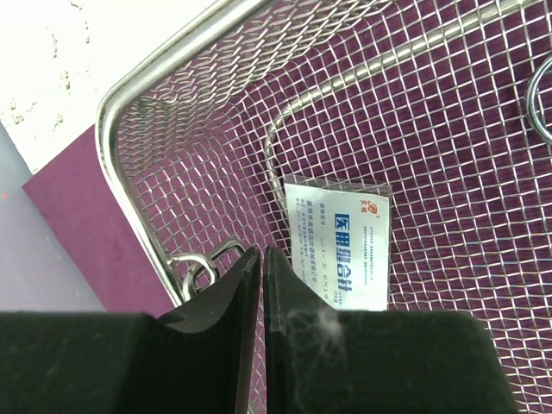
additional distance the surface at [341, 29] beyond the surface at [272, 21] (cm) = 2.7
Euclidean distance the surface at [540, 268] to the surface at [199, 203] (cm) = 13.2
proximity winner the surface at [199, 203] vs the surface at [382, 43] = surface at [382, 43]
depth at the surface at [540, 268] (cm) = 12.0
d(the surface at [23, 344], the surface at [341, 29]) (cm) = 12.3
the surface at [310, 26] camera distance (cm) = 10.2
